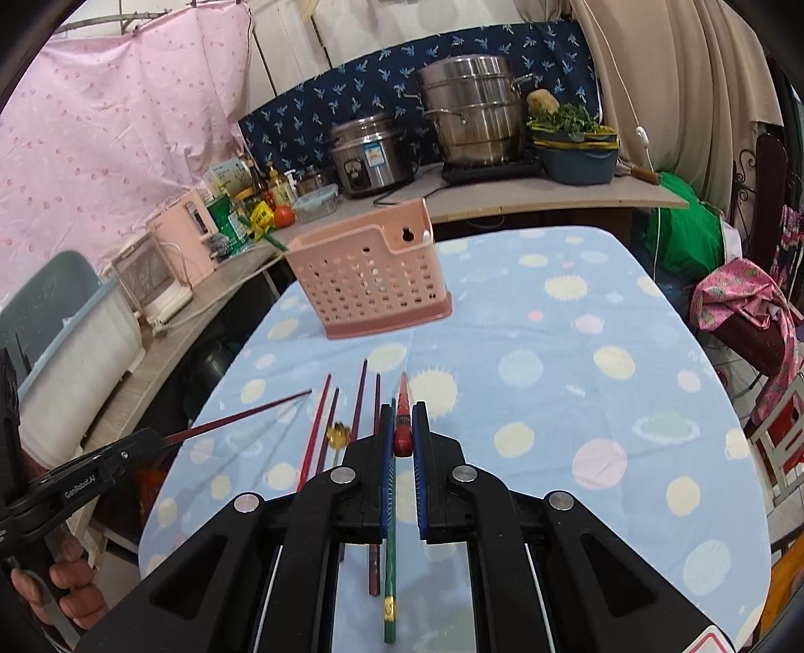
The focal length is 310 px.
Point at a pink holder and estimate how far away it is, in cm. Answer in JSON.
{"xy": [370, 275], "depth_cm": 37.0}
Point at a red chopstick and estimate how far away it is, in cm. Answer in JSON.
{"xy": [316, 422], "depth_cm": 32.9}
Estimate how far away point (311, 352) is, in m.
0.433
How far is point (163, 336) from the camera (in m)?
0.519
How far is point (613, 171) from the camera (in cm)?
56.4
